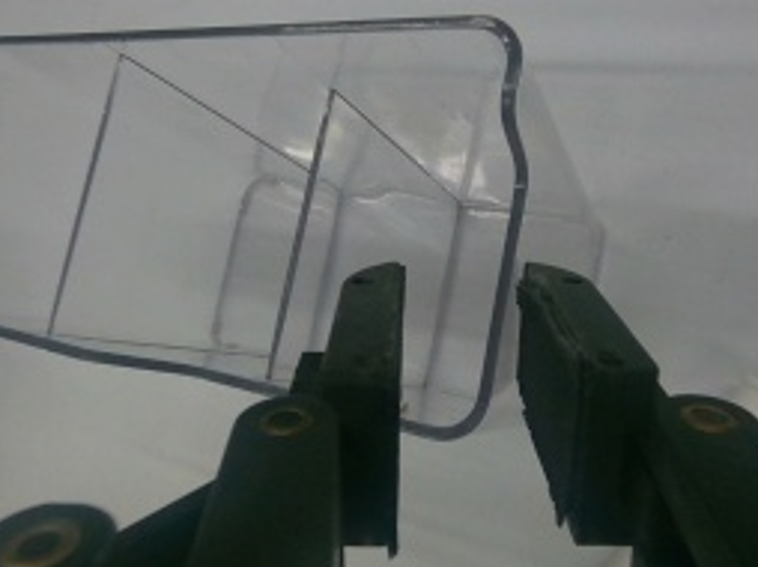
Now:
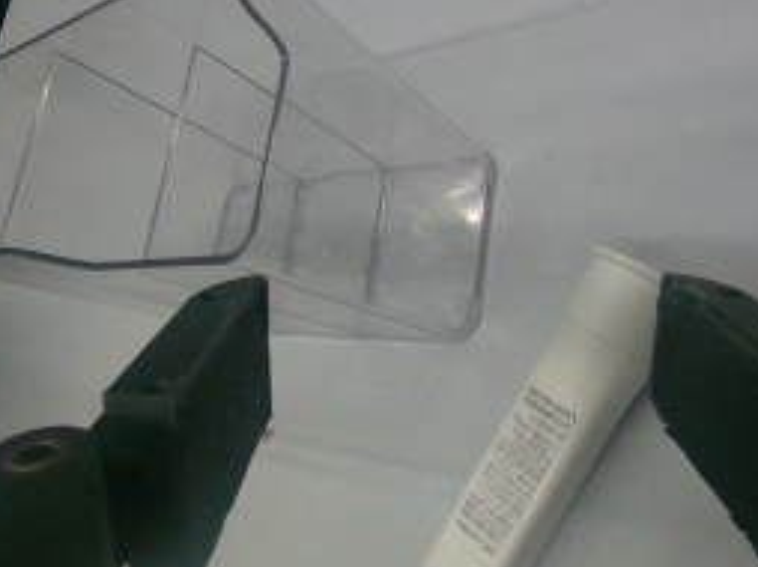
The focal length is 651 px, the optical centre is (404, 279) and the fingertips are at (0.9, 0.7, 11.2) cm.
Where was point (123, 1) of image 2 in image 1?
[271, 38]
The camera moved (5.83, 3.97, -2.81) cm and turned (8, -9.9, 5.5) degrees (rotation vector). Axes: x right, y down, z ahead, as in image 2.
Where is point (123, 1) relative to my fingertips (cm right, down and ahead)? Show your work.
Match in image 1: (271, 38)
Lens distortion: small
Without the rotation = (271, 38) rotated by (-8, 9.9, -5.5) degrees = (371, 149)
Parallax in x = 371 - 123 = 248 px
Pixels from centre = 371 - 404 = -33 px
Depth = (focal length * move right - pixels from centre * move ahead) / parallax = (651 * 5.83 - (-33) * (-2.81)) / 248 = (3795.33 - 92.73) / 248 = 3702.6 / 248 = 14.9 cm
Right of the camera = (x - centre x) * depth / focal length = (123 - 404) * 14.9 / 651 = -6.4 cm
Down from the camera = (y - centre y) * depth / focal length = (1 - 279) * 14.9 / 651 = -6.4 cm
From the fingertips = (right, down, depth) - fingertips = (-6.4, -6.4, 14.9) - (0.9, 0.7, 11.2) = (-7.3, -7.1, 3.7) cm
If I closed now, would that point be between the fingertips? no
